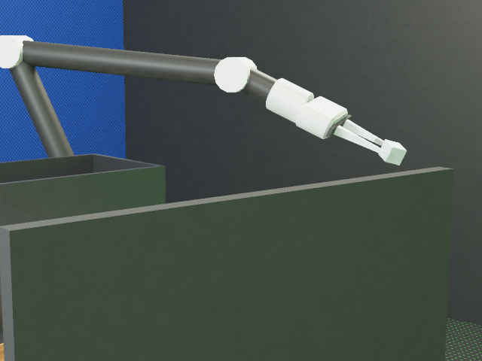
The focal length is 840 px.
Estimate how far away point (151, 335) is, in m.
0.711
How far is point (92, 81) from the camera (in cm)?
504.7
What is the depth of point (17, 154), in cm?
464.9
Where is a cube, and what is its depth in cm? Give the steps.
Location: (393, 151)
Endpoints: (381, 147), (402, 157)
Apparent size = sqrt((402 - 381)**2 + (157 - 147)**2) = 23 px
True size ~ 3.6 cm
Distance = focal length * true size / apparent size = 840 * 3.6 / 23 = 131.5 cm
